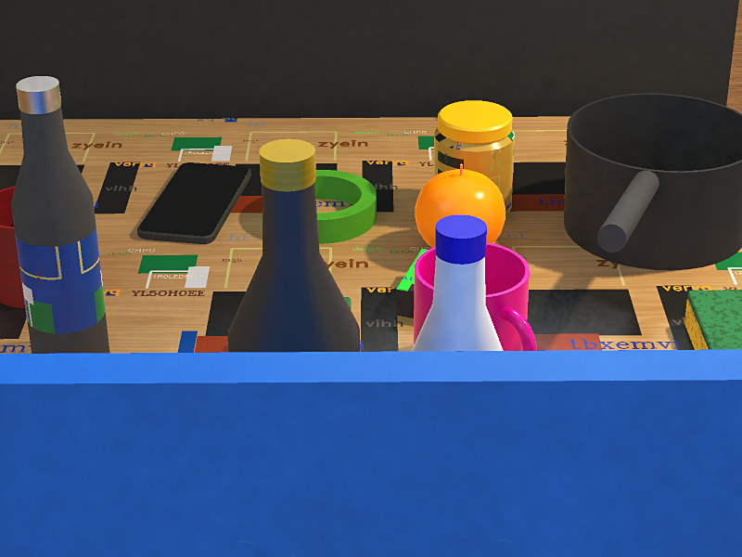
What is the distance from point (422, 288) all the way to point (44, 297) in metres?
0.28

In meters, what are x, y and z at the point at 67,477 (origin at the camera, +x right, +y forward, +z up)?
(-0.112, 0.554, -0.074)

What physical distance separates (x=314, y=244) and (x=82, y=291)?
1.174ft

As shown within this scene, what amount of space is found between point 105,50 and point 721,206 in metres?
0.67

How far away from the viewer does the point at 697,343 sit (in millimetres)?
1173

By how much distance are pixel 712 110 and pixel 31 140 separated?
636 mm

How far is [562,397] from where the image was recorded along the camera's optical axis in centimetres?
53.6

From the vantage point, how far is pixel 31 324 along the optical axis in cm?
114.3

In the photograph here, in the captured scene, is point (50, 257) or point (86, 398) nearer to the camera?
point (86, 398)

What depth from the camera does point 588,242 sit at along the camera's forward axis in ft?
4.34

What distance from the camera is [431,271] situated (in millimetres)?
1155

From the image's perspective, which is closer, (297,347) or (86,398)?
(86,398)

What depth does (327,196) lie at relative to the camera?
4.649 feet

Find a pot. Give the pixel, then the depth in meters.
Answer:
(679, 200), 1.261 meters

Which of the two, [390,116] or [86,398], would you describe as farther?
[390,116]

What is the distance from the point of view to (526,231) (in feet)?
4.46

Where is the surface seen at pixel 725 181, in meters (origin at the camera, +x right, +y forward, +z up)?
(0.300, 1.263, 0.082)

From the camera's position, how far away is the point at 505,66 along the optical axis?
5.191ft
